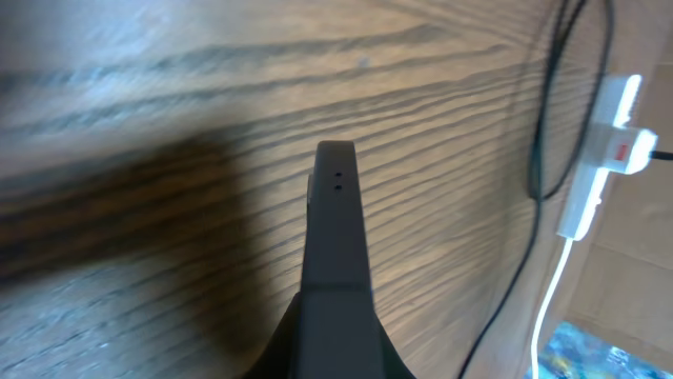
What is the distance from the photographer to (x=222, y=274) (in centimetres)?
11.2

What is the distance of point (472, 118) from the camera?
198mm

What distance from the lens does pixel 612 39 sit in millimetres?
362

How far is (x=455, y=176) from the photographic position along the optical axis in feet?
0.673

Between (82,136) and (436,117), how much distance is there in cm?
14.6

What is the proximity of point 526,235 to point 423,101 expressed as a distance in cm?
26.4

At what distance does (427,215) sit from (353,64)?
0.338 feet

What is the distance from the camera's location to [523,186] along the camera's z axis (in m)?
0.300

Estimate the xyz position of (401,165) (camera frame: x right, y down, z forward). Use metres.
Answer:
(0.030, -0.012, 0.163)

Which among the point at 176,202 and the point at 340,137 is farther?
the point at 340,137

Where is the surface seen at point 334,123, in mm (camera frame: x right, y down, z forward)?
(-1, -24, 126)

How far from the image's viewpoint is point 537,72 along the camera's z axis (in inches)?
9.60

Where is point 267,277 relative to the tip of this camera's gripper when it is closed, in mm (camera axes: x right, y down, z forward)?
(-25, -2, 30)

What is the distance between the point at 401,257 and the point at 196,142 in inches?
5.16

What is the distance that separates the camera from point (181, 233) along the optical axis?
0.098 meters

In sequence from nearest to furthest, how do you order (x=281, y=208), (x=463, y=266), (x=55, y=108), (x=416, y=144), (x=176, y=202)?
(x=55, y=108), (x=176, y=202), (x=281, y=208), (x=416, y=144), (x=463, y=266)

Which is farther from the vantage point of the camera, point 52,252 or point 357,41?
point 357,41

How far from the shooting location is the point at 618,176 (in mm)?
715

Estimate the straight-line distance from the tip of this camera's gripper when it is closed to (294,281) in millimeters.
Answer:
44

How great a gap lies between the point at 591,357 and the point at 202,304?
1.043 metres

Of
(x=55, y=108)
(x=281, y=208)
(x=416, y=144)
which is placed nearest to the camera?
(x=55, y=108)

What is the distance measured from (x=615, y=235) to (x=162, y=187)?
0.934 metres

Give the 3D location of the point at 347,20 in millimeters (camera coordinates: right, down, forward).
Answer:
(3, -58, 117)

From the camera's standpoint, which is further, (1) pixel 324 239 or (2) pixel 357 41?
(2) pixel 357 41

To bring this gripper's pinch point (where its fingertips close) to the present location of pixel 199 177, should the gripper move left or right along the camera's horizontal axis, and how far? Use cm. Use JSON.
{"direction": "left", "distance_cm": 3.8}

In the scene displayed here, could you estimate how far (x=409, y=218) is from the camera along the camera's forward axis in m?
0.183

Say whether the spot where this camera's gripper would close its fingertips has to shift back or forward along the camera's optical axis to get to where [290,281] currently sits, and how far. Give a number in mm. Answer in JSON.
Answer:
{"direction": "forward", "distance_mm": 39}
